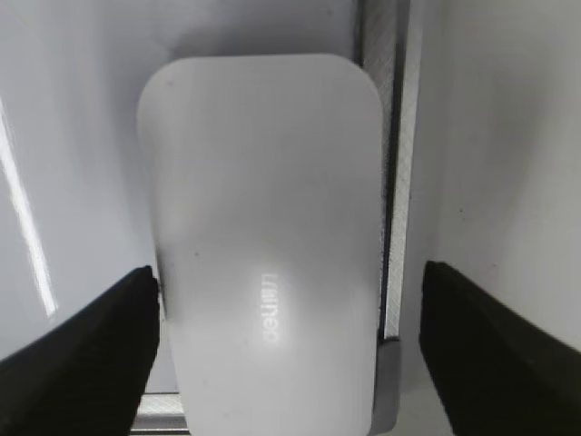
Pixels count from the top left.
The surface at (551, 52) appears at a camera distance of 5.9 inches.
The straight-line distance between the surface at (92, 318) and the surface at (507, 70) is 5.7 inches.
The image puts the eraser at (289, 273) at a depth of 4.8 inches.
The surface at (418, 421) lies at a distance from the eraser at (289, 273) of about 5.4 inches.
The surface at (53, 417) lies at roughly 2.7 inches from the camera.
From the viewpoint of this photo, the surface at (494, 35) is 5.8 inches away.
The distance separating the surface at (551, 52) and the surface at (494, 35) is roughly 0.8 inches.
